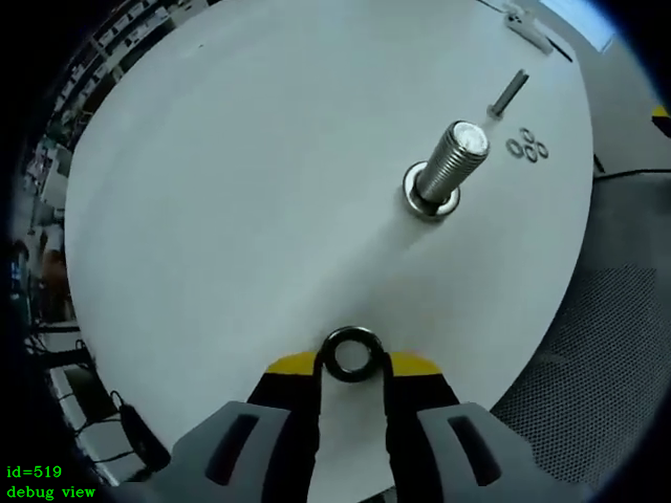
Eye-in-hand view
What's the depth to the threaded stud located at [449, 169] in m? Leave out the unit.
0.084
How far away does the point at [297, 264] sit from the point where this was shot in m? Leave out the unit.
0.130
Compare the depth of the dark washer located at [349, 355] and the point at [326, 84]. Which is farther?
point at [326, 84]
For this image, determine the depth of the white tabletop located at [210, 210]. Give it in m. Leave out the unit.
0.137
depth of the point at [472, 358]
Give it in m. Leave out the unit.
0.120
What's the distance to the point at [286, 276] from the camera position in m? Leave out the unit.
0.130
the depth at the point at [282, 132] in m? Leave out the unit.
0.143
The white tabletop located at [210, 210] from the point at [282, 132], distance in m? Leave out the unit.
0.078
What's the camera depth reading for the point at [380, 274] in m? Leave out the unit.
0.128
